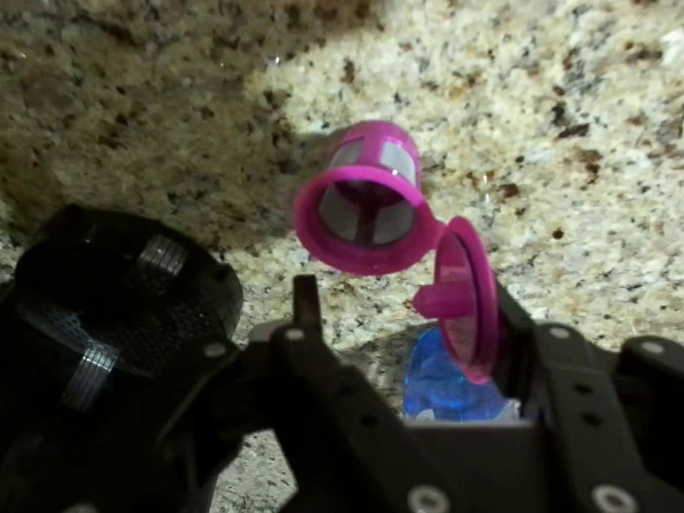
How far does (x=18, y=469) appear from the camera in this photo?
264 millimetres

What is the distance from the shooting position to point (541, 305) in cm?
27.3

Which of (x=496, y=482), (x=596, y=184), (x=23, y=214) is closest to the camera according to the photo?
(x=496, y=482)

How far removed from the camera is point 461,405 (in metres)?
0.259

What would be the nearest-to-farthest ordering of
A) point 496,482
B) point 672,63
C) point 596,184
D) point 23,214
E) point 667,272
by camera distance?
point 496,482, point 672,63, point 596,184, point 667,272, point 23,214

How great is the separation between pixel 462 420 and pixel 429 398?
0.022 meters

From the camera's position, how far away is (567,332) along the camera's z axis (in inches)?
5.13

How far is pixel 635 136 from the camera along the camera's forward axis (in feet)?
0.659

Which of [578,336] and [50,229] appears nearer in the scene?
[578,336]

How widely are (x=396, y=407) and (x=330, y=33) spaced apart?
0.258 metres

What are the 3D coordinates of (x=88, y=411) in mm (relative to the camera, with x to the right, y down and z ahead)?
(-151, 92, 300)

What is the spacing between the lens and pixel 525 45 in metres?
0.183

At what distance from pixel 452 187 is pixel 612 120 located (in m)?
0.062

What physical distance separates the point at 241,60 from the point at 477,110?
0.302 feet

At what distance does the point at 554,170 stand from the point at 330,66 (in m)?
0.098

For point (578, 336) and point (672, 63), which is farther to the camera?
point (672, 63)

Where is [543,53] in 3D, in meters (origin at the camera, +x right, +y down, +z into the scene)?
(0.068, -0.069, 0.184)

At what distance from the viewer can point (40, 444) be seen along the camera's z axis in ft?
0.910

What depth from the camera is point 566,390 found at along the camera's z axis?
0.328 feet

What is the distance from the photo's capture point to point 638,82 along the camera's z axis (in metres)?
0.187

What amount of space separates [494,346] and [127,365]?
0.809 ft

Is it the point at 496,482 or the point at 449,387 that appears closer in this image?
the point at 496,482

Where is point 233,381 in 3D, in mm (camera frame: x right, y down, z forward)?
(-24, 27, 113)
